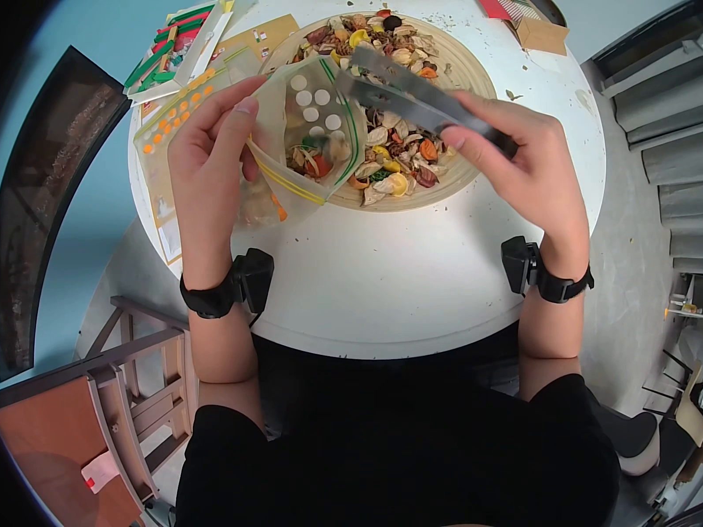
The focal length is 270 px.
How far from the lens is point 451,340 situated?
0.319 metres

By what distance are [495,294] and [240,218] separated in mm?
319

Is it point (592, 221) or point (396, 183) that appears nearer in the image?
point (396, 183)

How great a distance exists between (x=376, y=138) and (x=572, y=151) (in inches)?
13.59

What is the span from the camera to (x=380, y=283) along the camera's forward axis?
1.019 feet

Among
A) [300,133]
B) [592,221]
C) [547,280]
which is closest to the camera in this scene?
[547,280]

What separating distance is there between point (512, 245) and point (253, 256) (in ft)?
0.824

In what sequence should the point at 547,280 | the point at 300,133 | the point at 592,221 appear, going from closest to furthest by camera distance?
the point at 547,280 < the point at 300,133 < the point at 592,221

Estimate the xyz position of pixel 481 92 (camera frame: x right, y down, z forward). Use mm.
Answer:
(159, -222, 263)

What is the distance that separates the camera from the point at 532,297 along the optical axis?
0.260 meters

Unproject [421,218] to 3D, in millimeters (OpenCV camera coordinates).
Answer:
(83, -54, 310)

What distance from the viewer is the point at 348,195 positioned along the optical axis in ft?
0.877

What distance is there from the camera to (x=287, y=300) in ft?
1.012

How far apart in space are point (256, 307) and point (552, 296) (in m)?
0.303

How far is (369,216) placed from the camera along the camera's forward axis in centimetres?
30.6

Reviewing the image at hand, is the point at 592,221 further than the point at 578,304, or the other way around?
the point at 592,221

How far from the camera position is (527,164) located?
0.490 ft

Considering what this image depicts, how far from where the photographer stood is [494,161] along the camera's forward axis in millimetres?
158

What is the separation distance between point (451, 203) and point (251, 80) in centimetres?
25.9

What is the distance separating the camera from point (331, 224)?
1.012ft

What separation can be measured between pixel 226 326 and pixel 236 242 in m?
0.097

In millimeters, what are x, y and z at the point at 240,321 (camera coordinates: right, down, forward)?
(-125, 64, 280)
